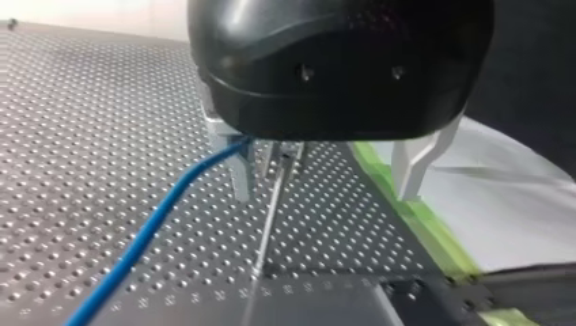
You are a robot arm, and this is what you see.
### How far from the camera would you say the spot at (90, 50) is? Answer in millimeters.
715

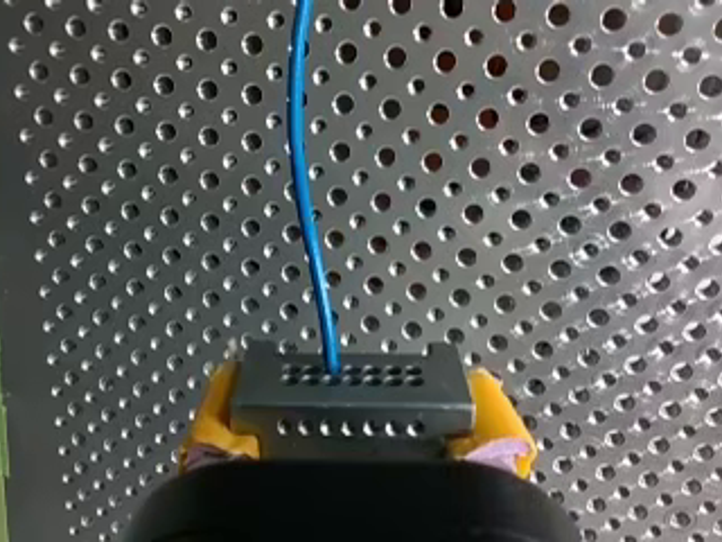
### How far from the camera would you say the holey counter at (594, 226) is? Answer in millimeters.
290

